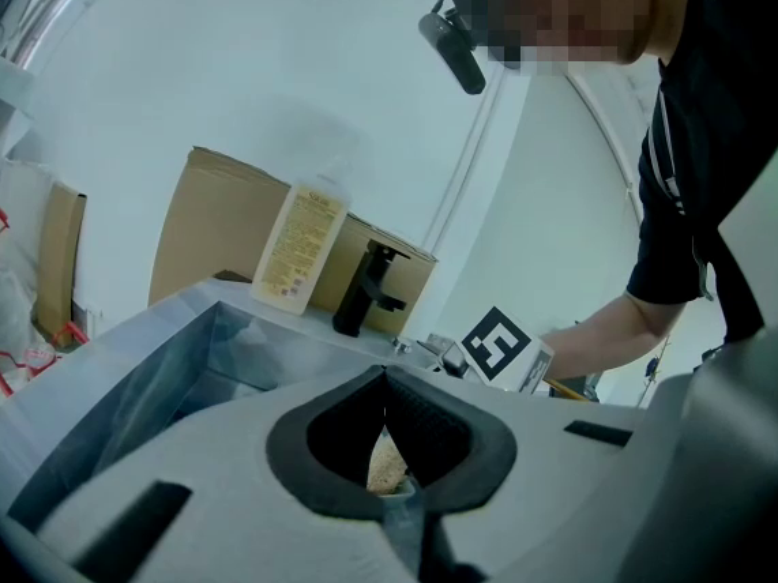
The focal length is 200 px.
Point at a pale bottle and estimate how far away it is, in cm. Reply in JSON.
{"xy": [296, 248], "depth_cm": 30.2}
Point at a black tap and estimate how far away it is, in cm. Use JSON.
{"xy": [365, 284], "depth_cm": 30.2}
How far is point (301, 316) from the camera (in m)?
0.334
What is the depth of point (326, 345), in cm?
30.4
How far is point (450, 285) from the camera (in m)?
0.516
